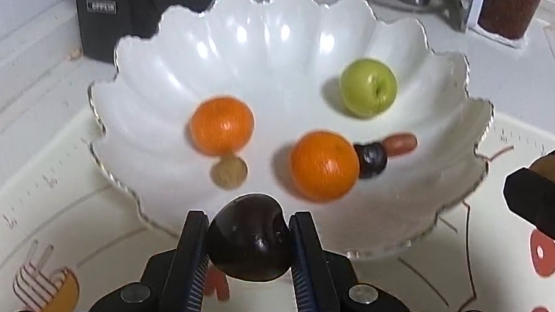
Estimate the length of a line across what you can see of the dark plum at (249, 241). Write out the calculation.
True size ≈ 2.7 cm
Opposite edges: (249, 194), (249, 281)
Size in pixels = 281 - 194 = 87 px
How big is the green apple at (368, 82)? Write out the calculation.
True size ≈ 5.0 cm
Opposite edges: (368, 57), (368, 119)
Size in pixels = 119 - 57 = 62 px
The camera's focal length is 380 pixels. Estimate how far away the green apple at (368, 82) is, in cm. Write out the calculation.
Distance = focal length * true size / size in pixels = 380 * 5.0 / 62 = 30.6 cm
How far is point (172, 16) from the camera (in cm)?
33.1
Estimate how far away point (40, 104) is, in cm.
35.5
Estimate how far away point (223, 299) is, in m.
0.215
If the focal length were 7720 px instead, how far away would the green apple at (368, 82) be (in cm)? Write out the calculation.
Distance = focal length * true size / size in pixels = 7720 * 5.0 / 62 = 622.6 cm
